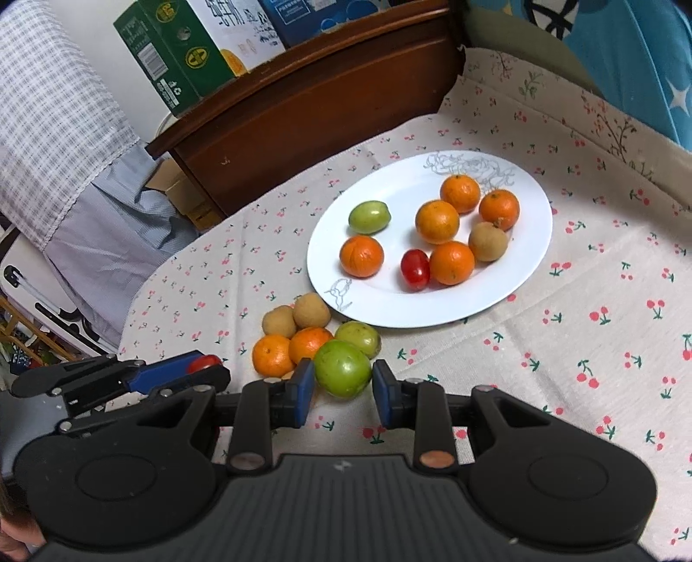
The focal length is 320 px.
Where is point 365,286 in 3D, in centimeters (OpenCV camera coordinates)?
(1.7, -0.3, 23.6)

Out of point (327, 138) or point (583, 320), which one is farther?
point (327, 138)

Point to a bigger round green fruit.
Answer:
(343,368)

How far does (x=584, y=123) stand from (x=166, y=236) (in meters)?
0.742

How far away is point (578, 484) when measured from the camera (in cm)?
4.0

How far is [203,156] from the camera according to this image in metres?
0.422

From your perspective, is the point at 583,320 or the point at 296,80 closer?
the point at 583,320

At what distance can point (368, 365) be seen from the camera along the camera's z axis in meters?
0.152

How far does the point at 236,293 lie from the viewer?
1.035ft

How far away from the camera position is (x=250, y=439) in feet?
0.212

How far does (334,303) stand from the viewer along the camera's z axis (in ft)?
0.750

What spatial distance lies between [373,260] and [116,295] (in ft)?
2.158

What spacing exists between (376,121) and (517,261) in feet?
1.031

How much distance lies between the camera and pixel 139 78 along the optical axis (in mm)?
589

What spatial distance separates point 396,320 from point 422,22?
1.240ft

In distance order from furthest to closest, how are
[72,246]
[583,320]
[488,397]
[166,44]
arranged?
[72,246], [166,44], [583,320], [488,397]

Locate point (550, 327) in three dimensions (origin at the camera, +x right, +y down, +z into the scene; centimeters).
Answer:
(12.2, 2.1, 16.0)

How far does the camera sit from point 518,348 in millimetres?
163
